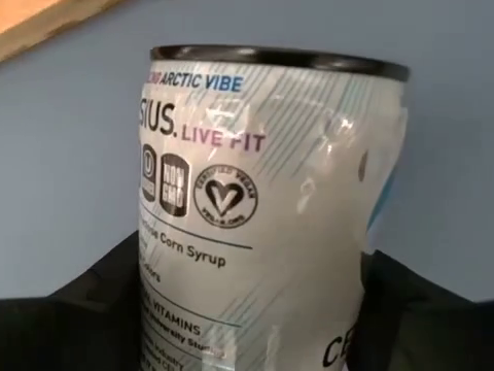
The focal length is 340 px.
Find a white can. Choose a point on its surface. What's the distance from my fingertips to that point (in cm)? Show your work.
Where the fingertips would meet: pixel (238, 245), depth ≈ 10.9 cm
White can: pixel (274, 123), depth ≈ 5.5 cm
Ahead = object depth - fingertip depth = 5.5 - 10.9 = -5.4 cm
Right of the fingertips ≈ 0.1 cm
Down from the fingertips ≈ -2.9 cm
Distance = √(ahead² + right² + down²) = √((-5.4)² + 0.1² + (-2.9)²) = 6.1 cm
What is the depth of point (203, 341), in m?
0.07
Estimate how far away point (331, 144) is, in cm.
5.6
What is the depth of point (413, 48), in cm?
9.1
